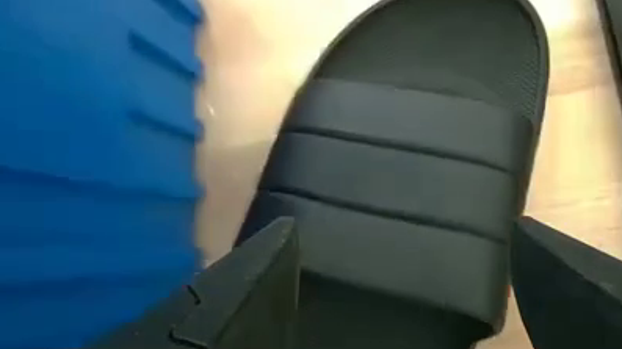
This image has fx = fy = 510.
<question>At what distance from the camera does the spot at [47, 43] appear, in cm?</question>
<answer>~16.6 cm</answer>
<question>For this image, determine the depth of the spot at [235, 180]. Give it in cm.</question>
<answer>~25.4 cm</answer>
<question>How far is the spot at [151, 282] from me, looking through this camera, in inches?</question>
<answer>~8.4 in</answer>
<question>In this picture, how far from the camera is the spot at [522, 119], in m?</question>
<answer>~0.177 m</answer>
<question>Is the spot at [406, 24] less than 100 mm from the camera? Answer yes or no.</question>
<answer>no</answer>
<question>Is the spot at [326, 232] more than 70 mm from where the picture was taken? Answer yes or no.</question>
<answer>yes</answer>
